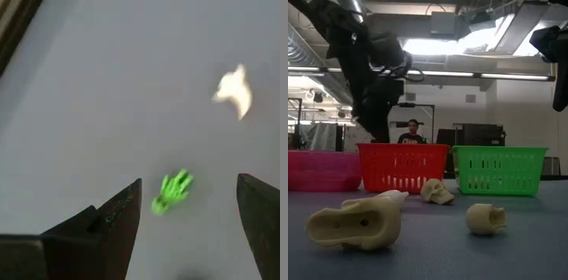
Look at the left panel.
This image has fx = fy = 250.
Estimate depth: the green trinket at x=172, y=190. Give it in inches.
~6.9 inches

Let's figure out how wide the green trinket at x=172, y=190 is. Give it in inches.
~0.7 inches

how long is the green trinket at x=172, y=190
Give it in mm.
~35 millimeters

